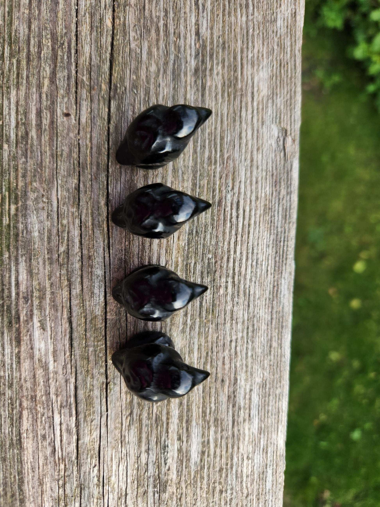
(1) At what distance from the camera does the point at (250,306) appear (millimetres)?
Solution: 248 mm.
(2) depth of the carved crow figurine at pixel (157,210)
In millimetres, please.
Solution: It's about 185 mm away.
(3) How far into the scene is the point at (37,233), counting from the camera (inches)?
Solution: Its depth is about 8.3 in.
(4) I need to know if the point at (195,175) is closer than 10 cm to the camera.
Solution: no
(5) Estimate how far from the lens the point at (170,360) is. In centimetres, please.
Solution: About 19.6 cm from the camera.
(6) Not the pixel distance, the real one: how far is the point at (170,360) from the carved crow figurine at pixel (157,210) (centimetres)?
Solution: Roughly 6.1 cm in a straight line.
